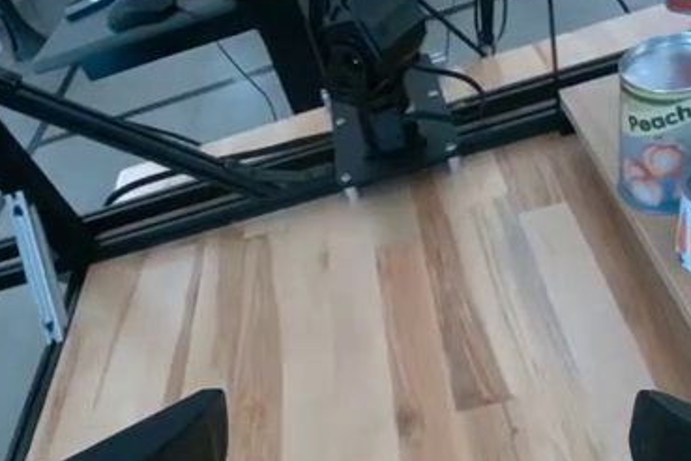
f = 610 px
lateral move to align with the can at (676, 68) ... 7.0 inches to the right
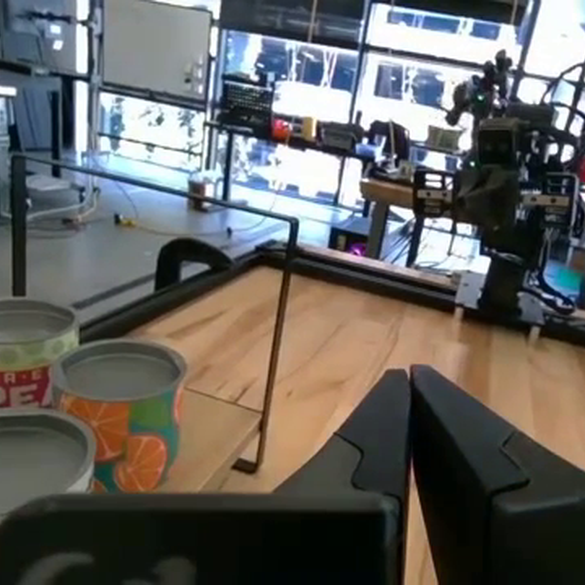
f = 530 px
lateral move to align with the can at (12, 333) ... 8.0 inches to the left
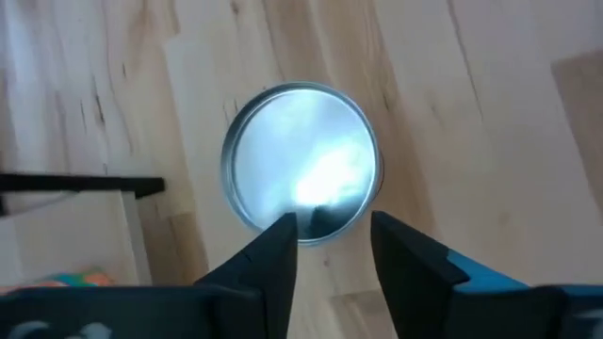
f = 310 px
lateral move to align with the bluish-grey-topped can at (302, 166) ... 0.4 inches to the left
